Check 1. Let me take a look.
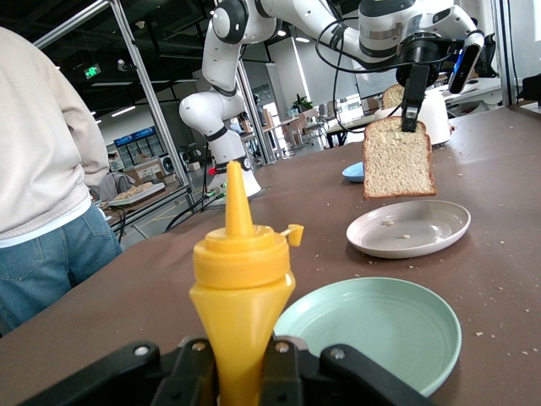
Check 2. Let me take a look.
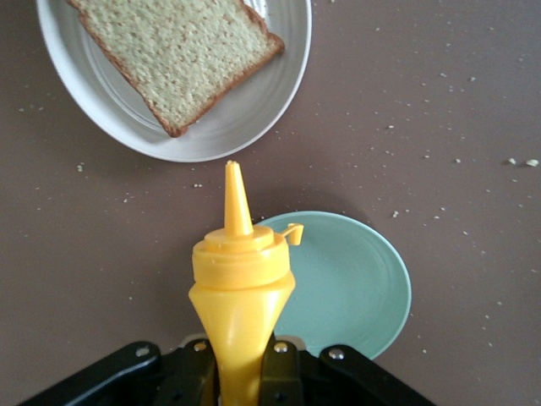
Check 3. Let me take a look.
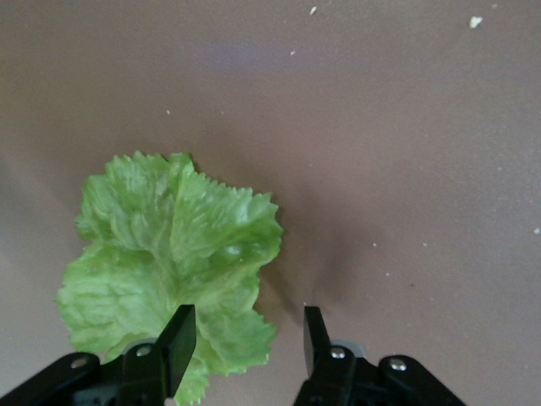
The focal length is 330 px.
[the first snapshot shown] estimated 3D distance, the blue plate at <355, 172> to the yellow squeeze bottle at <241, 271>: 950 millimeters
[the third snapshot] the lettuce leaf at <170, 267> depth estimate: 161 millimeters
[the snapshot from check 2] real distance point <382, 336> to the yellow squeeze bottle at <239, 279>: 282 millimeters
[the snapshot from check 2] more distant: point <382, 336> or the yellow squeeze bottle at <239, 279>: point <382, 336>
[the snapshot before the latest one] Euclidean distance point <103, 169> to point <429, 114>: 297 millimeters
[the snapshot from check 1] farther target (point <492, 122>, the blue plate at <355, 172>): point <492, 122>
